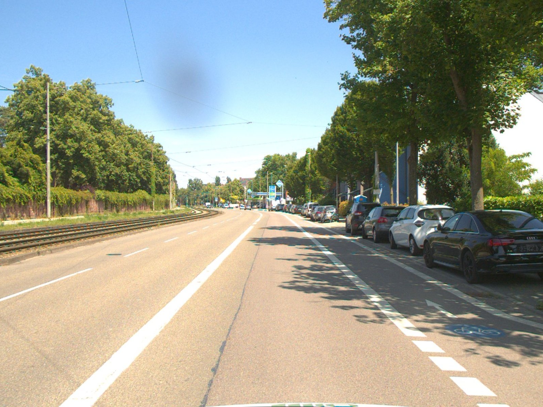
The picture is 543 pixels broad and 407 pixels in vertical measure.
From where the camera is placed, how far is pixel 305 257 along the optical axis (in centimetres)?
1611

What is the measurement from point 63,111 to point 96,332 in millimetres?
64581

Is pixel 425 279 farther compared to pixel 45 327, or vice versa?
pixel 425 279

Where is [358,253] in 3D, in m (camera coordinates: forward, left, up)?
(18.32, -2.93, -1.60)

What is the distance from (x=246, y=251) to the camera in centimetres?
1769

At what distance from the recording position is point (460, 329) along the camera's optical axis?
23.4 ft

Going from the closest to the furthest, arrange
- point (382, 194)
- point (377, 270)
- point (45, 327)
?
point (45, 327) → point (377, 270) → point (382, 194)

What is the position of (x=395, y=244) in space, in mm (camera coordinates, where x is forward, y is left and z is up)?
(19814, -4493, -1422)

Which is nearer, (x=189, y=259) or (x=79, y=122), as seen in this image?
(x=189, y=259)

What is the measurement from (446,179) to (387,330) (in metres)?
28.2

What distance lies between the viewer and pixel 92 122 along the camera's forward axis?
7649 centimetres

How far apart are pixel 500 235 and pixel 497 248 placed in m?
0.25

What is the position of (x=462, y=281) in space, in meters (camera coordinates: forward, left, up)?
(12.00, -4.22, -1.65)

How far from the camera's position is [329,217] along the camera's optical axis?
50203mm

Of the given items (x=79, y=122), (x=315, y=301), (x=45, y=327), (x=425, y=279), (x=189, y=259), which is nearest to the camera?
(x=45, y=327)

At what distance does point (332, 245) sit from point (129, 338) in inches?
618

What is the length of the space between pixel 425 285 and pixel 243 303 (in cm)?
440

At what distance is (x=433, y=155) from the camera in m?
34.8

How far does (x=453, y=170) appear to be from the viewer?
3324cm

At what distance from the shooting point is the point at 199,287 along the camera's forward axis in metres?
10.1

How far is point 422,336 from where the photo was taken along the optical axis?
6.68 meters

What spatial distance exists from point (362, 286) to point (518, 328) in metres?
3.75
